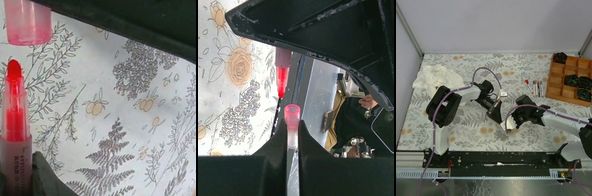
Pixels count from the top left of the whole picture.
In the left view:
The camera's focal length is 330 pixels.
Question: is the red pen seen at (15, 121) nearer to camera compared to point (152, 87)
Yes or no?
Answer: yes

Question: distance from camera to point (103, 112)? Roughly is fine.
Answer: ~25 centimeters

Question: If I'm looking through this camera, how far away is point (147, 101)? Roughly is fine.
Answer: ~28 centimeters

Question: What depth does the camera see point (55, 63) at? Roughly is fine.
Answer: ~20 centimeters

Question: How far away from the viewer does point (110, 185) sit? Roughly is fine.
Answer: ~29 centimeters

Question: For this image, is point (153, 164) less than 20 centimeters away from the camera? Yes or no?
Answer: no

